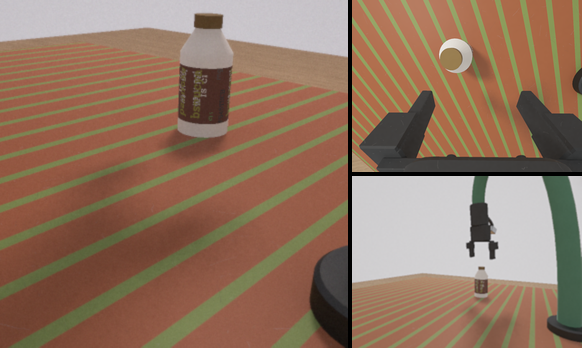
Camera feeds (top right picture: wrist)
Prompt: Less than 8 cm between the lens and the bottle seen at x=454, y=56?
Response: no

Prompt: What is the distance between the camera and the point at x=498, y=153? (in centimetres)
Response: 37.4 cm

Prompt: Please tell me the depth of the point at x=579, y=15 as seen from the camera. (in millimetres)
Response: 210 mm

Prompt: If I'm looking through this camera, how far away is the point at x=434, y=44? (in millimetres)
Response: 251 mm

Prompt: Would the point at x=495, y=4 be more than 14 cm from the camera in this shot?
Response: yes

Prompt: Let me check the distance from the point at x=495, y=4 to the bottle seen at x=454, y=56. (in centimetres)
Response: 17.1 cm

